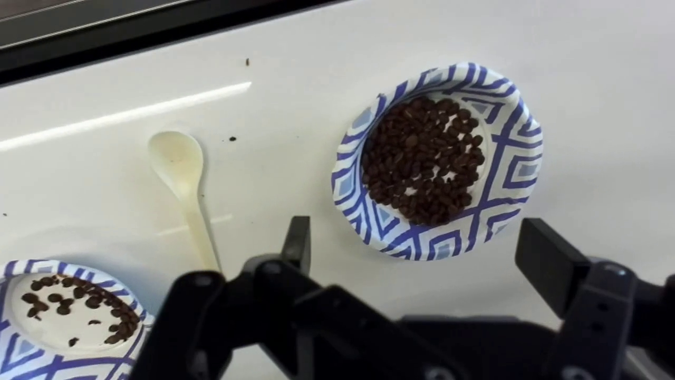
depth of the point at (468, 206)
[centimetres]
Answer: 31.6 centimetres
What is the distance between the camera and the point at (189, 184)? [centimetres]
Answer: 28.7 centimetres
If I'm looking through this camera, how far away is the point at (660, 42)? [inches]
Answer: 11.2 inches
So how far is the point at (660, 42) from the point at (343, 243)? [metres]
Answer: 0.284 metres
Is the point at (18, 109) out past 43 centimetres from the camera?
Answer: nope
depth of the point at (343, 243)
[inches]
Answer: 13.2 inches
